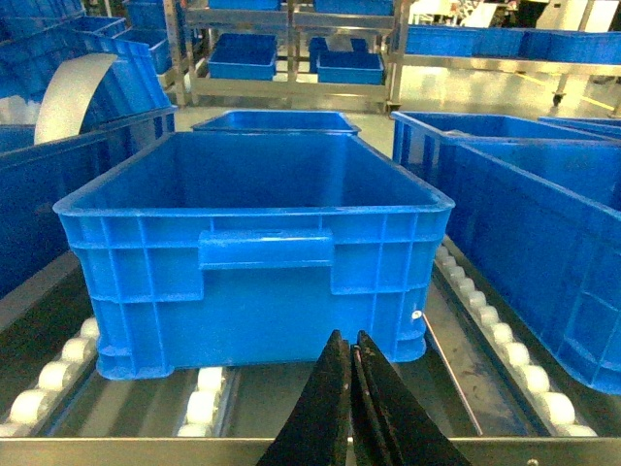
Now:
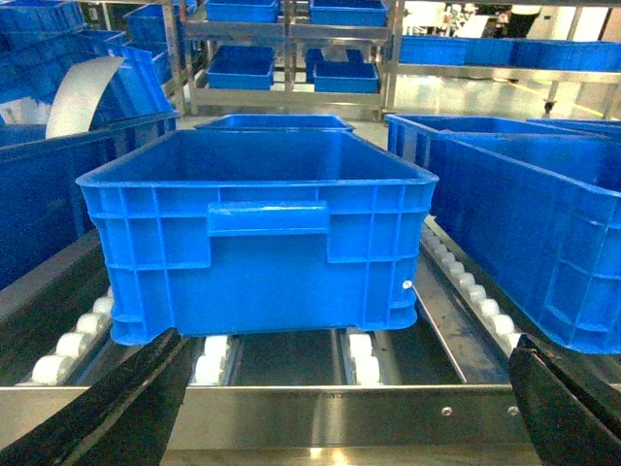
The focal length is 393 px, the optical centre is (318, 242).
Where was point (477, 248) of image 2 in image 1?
[489, 263]
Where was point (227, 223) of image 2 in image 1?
[221, 256]
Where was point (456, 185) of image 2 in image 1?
[467, 194]
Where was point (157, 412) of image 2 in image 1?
on the gripper
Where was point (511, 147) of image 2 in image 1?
[525, 153]
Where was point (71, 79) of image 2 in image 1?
[60, 78]
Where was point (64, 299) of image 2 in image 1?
[51, 319]
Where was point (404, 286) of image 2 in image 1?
[413, 317]
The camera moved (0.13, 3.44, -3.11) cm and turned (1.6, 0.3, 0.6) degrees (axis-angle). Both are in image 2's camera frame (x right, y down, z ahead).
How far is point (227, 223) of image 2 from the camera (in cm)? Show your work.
In image 1: (221, 256)
Lens distortion: small
With the camera's turn undone = (221, 256) rotated by (-1.6, -0.3, -0.6) degrees = (219, 268)
Disparity in y = 268 - 223 = 45 px
Pixels from centre = 268 - 242 = 26 px
Depth = (focal length × move down - pixels from centre × move ahead) / disparity = (393 × 3.44 - 26 × (-3.11)) / 45 = (1351.92 - (-80.86)) / 45 = 1432.78 / 45 = 31.8 cm
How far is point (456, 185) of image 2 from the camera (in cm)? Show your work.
In image 1: (467, 194)
Lens distortion: small
With the camera's turn undone = (467, 194) rotated by (-1.6, -0.3, -0.6) degrees = (464, 204)
Disparity in y = 204 - 185 = 19 px
Pixels from centre = 204 - 242 = -38 px
Depth = (focal length × move down - pixels from centre × move ahead) / disparity = (393 × 3.44 - (-38) × (-3.11)) / 19 = (1351.92 - 118.18) / 19 = 1233.74 / 19 = 64.9 cm
